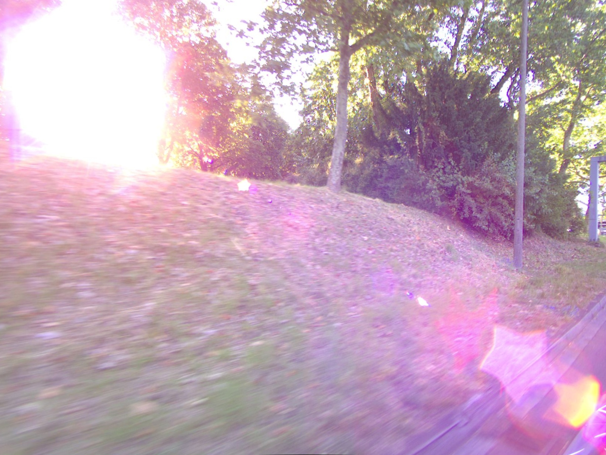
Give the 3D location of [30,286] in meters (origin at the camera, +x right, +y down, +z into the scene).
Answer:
(-2.86, 0.60, 4.00)

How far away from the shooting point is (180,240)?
5.90 m

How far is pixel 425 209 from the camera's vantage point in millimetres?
14444

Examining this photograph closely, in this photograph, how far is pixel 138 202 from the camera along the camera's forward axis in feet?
21.7

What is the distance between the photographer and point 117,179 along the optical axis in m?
7.18

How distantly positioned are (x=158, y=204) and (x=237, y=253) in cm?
187

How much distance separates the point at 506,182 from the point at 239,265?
10.7 meters

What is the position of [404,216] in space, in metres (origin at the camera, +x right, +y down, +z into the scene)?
(3.16, -0.32, 11.62)

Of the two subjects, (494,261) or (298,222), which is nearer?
(298,222)

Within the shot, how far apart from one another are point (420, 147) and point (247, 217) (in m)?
10.2

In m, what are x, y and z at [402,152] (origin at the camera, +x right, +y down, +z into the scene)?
(4.09, -2.96, 15.45)

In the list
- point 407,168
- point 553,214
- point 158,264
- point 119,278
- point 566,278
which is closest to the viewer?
point 119,278

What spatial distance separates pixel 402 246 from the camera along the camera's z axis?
9.09 m

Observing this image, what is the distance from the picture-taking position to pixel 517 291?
709cm

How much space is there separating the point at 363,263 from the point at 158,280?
402 cm

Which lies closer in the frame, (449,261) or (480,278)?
(480,278)

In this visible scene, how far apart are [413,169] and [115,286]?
41.9 feet

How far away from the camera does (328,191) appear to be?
11.3 metres

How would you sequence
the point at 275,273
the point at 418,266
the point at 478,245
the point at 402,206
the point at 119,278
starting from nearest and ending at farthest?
the point at 119,278, the point at 275,273, the point at 418,266, the point at 478,245, the point at 402,206

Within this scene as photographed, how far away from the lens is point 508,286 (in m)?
7.97

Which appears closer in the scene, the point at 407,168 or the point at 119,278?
the point at 119,278

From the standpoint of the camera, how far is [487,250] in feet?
38.3

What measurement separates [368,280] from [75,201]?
16.3ft
